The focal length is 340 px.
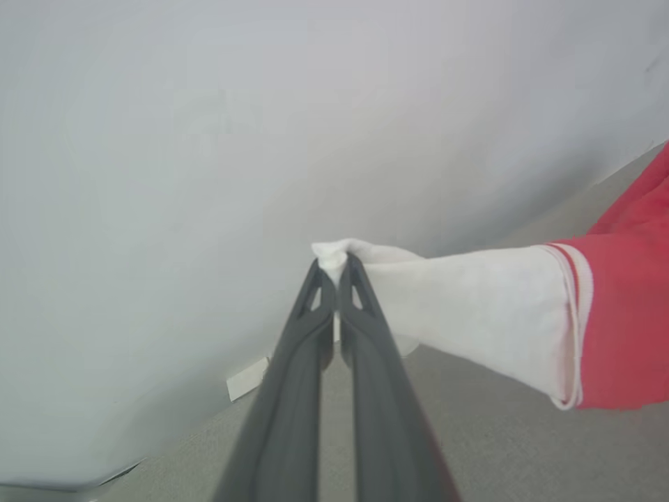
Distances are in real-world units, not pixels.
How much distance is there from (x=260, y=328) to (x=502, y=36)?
0.558 m

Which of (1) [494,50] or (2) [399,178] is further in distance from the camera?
(2) [399,178]

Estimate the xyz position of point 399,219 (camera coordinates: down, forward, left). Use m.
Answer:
(-0.050, 0.526, -0.102)

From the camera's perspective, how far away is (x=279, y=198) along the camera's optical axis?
434 millimetres

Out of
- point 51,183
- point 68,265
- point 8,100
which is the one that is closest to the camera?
point 8,100

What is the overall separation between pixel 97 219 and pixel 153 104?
6.05 inches

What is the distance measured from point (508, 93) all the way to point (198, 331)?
57.8 cm

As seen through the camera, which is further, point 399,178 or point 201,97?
point 399,178

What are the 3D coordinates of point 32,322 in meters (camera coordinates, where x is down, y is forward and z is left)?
(0.094, 0.452, 0.396)

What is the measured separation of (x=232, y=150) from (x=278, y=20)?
0.137 metres

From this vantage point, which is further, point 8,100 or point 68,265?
point 68,265

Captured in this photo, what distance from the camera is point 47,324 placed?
461 mm

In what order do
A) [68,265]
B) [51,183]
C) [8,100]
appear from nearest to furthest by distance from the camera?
[8,100]
[51,183]
[68,265]

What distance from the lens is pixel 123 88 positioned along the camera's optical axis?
302 millimetres

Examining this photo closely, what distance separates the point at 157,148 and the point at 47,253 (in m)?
0.189

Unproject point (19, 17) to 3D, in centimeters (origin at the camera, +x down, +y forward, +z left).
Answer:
(-17.7, 24.7, 23.9)

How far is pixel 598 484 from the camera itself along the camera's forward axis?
284 millimetres

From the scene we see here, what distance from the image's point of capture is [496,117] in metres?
0.445

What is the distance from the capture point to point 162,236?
42.4 centimetres

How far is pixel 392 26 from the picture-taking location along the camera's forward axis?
12.94 inches

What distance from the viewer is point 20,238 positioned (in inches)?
14.60

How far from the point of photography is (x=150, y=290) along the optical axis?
47.7cm

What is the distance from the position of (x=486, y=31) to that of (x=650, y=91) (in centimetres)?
36.7
